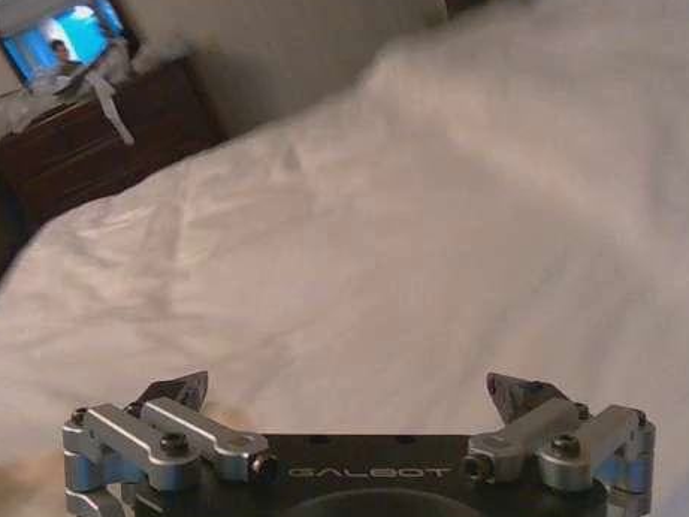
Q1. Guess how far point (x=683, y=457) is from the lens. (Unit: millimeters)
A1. Roughly 356 mm.

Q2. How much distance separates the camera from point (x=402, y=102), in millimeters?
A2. Somewhere near 1396 mm.

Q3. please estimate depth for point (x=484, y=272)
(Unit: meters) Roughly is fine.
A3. The camera is 0.61 m from point (x=484, y=272).

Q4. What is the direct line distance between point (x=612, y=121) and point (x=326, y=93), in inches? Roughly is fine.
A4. 126 in or so.

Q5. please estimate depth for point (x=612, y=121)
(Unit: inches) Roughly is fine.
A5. That's 27 in.

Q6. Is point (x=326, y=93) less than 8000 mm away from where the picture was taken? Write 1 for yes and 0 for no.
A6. 1

